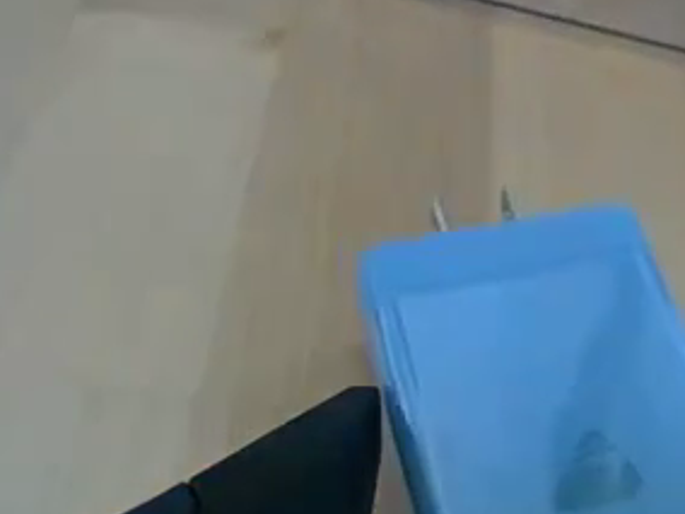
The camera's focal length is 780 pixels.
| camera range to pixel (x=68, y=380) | 0.140 m |
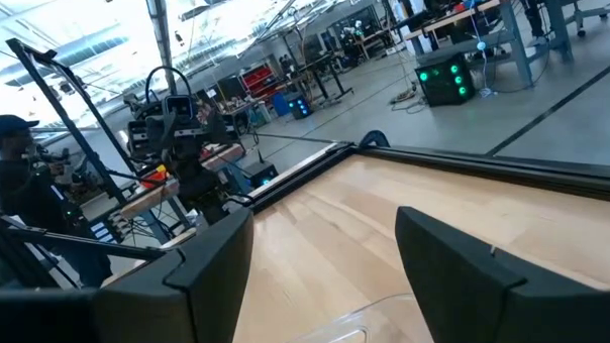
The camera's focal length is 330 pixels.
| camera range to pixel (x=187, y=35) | 4.774 m |
